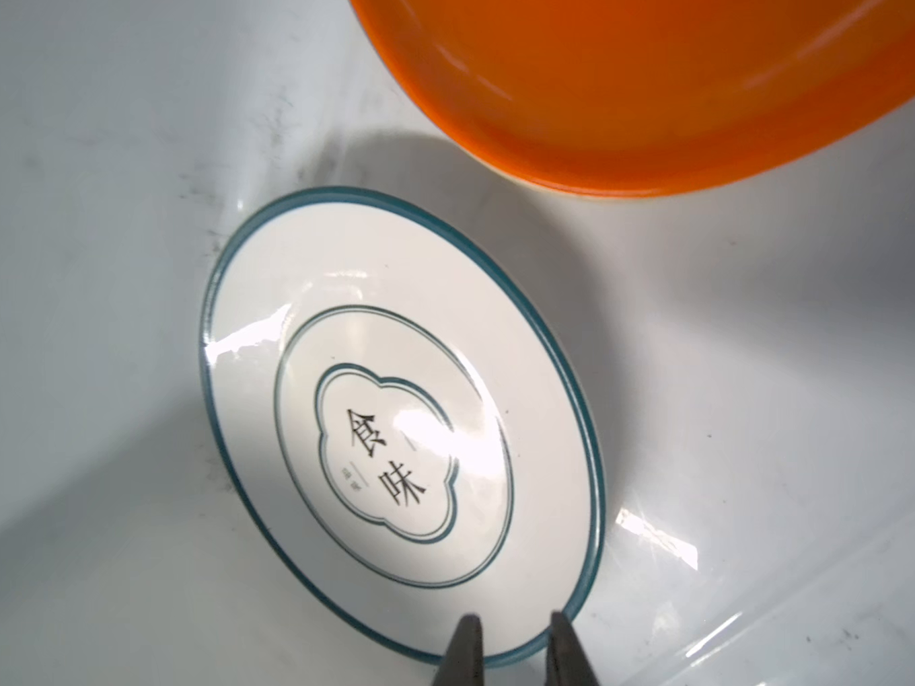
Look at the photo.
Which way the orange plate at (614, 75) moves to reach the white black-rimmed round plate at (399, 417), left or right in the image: left.
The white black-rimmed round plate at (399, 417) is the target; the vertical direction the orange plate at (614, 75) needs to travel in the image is down.
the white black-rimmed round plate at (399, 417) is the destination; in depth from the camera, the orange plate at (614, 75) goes farther
